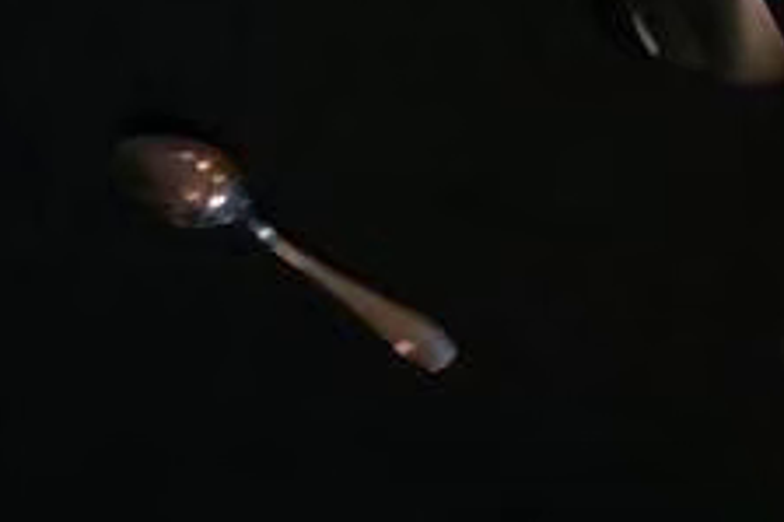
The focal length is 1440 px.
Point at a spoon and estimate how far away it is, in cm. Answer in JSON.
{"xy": [187, 183], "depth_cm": 48.6}
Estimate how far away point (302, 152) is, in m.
0.492
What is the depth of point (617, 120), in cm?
48.9
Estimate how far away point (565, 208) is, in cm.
49.9
